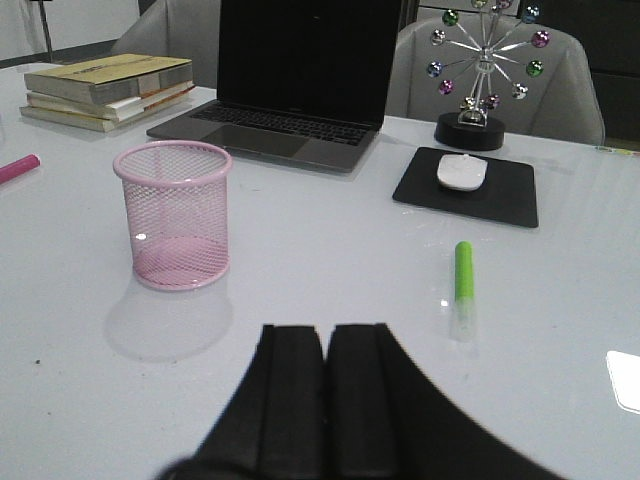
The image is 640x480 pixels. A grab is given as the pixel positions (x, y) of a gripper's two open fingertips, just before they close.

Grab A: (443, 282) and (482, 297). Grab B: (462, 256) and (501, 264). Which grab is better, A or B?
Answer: A

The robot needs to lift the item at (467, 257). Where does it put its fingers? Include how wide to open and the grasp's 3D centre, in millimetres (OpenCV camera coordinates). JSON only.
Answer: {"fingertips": [[442, 275], [484, 283]], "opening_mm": 36, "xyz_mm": [129, 45, 438]}

